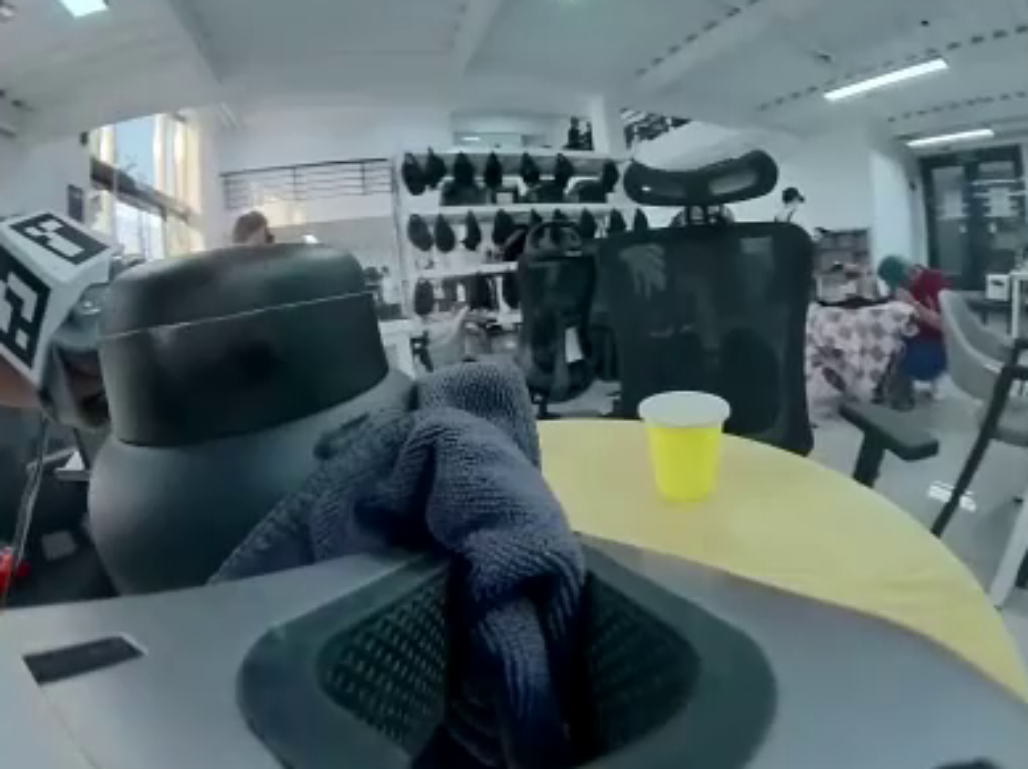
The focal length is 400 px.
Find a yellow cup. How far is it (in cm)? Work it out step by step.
Pixel: (683, 439)
Edges: (648, 447), (720, 447)
Size in pixels = 720 - 648 = 72 px
Physical size ≈ 5.8 cm
Distance = focal length * physical size / size in pixels = 400 * 5.8 / 72 = 32.2 cm
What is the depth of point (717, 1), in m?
2.283
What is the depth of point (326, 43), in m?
2.455
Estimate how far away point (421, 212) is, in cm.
254.2
